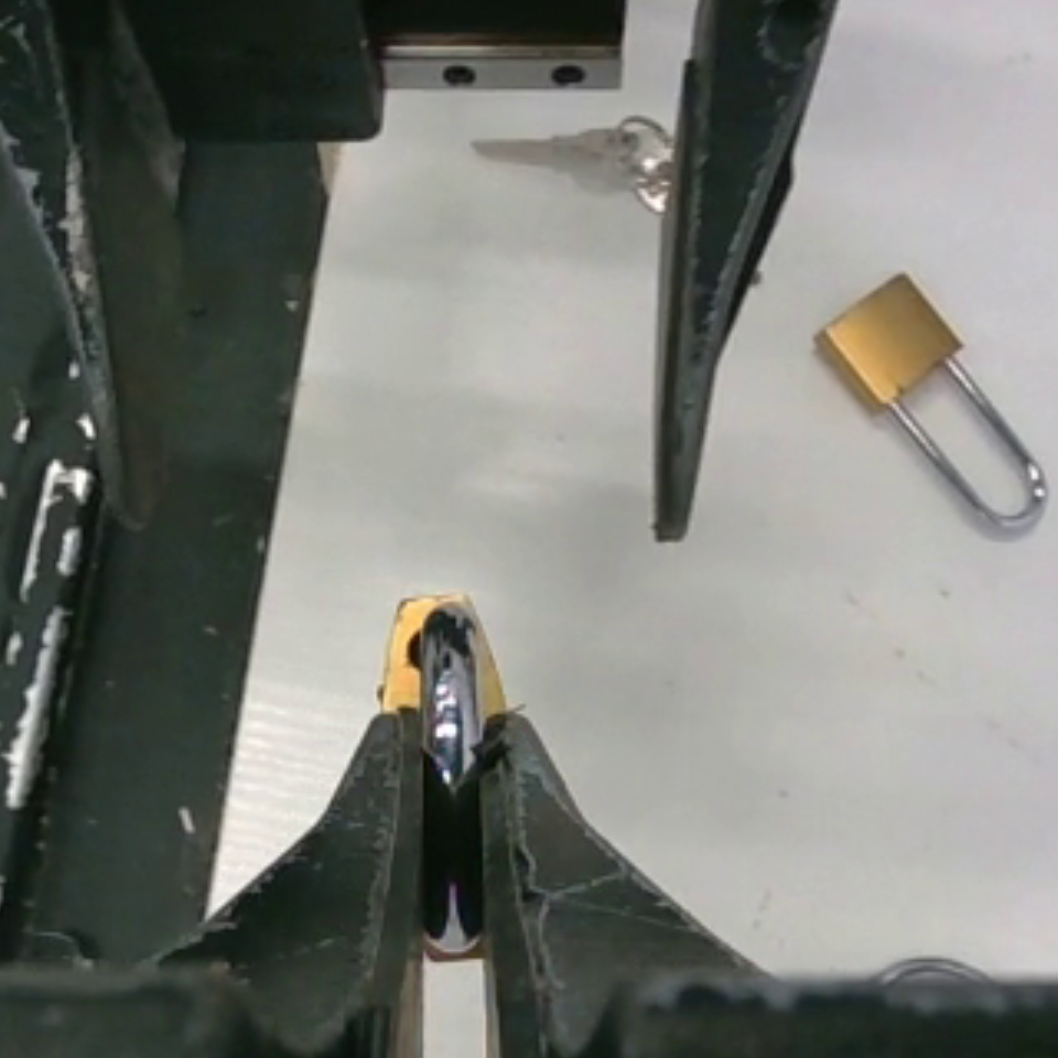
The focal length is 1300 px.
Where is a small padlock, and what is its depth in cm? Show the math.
Pixel: (891, 342)
Opposite edges: (858, 305), (1034, 520)
Span in the image = √((1034 − 858)² + (520 − 305)²) = 278 px
Actual span ≈ 7.3 cm
Depth = focal length × actual span ÷ span in the image = 1300 × 7.3 ÷ 278 = 34.1 cm
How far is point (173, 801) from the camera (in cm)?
31.8
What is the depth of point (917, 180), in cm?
36.0
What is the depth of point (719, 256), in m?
0.191
